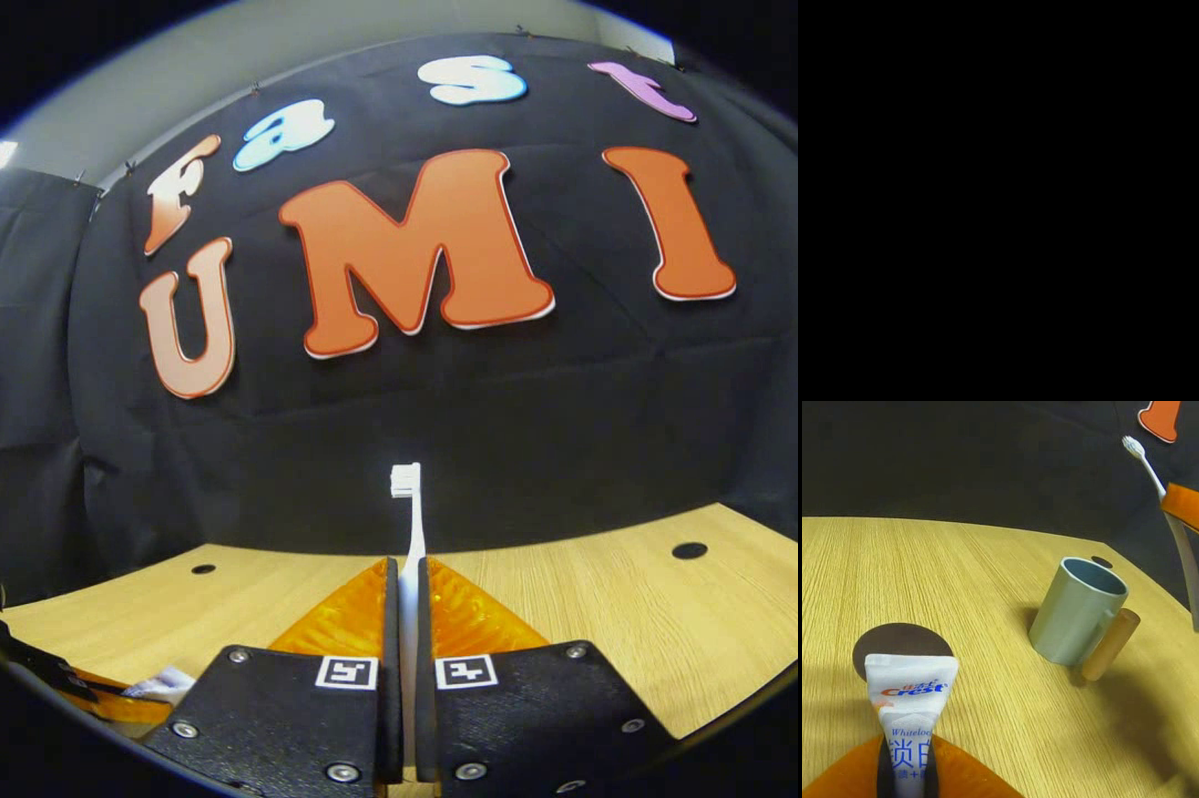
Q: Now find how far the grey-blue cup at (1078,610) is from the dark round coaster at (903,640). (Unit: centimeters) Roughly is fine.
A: 19
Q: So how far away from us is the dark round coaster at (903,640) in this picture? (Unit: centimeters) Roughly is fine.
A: 30
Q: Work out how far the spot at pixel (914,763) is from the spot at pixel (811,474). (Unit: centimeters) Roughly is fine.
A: 58
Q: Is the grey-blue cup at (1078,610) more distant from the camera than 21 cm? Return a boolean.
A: True
